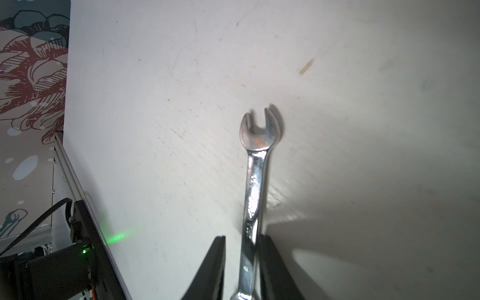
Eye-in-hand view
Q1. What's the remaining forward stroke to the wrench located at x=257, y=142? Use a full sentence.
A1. The fingertips would draw even with the wrench located at x=257, y=142 after a forward move of 1.7 cm.

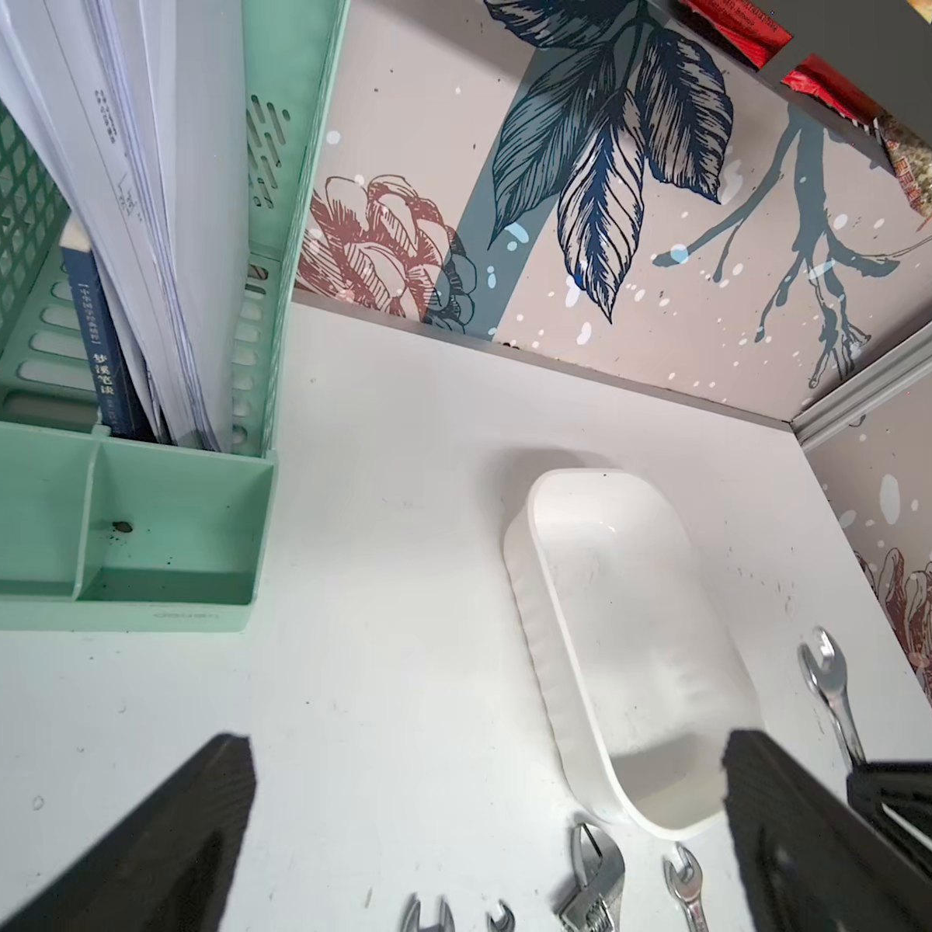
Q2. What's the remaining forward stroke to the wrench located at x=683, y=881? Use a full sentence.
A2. The fingertips would draw even with the wrench located at x=683, y=881 after a forward move of 14.1 cm.

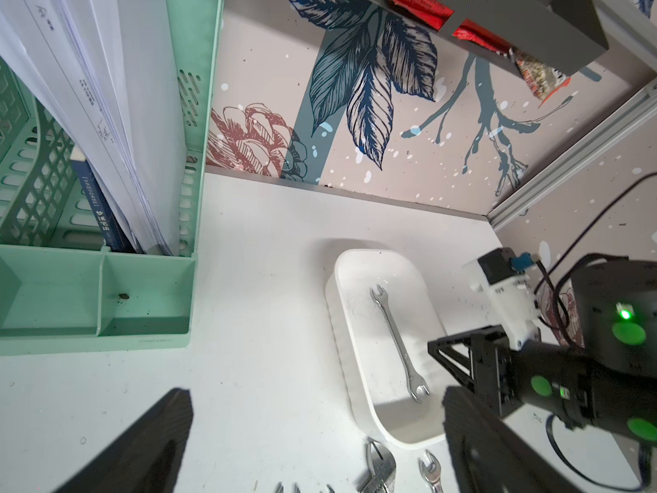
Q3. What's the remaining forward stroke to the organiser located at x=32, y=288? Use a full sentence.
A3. The fingertips would draw even with the organiser located at x=32, y=288 after a forward move of 17.0 cm.

